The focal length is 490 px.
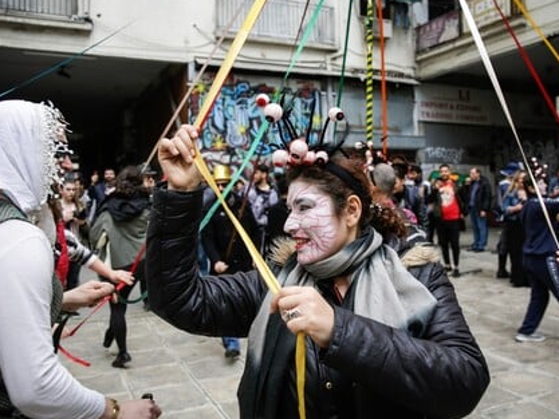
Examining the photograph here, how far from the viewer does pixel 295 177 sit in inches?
71.4

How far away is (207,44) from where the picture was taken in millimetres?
13178

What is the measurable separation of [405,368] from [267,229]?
4633mm

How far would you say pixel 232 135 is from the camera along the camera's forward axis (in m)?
13.9

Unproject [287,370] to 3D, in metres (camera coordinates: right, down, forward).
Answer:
(0.03, 0.52, 1.61)

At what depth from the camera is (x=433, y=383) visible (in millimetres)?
1300

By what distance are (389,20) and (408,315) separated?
15.3 m

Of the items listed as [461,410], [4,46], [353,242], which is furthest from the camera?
[4,46]

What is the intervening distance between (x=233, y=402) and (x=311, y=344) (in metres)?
2.69

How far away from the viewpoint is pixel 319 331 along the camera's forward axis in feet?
4.00

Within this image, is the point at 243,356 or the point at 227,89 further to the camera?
the point at 227,89

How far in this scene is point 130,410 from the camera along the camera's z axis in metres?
1.64

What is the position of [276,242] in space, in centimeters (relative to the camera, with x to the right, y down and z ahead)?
(-1, 14, 199)

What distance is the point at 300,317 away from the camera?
3.96 ft

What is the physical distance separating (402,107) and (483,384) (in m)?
15.1

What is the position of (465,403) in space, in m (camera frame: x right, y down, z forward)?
(0.53, 0.55, 1.37)

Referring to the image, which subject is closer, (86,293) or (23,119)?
(23,119)

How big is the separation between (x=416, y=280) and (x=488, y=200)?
10.4 meters

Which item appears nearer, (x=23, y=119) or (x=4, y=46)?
(x=23, y=119)

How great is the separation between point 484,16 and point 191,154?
14197 millimetres

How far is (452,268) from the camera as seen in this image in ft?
30.1

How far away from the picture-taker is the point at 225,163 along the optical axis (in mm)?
13700

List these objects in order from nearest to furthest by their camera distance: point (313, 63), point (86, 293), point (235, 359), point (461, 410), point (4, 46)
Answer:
point (461, 410)
point (86, 293)
point (235, 359)
point (4, 46)
point (313, 63)
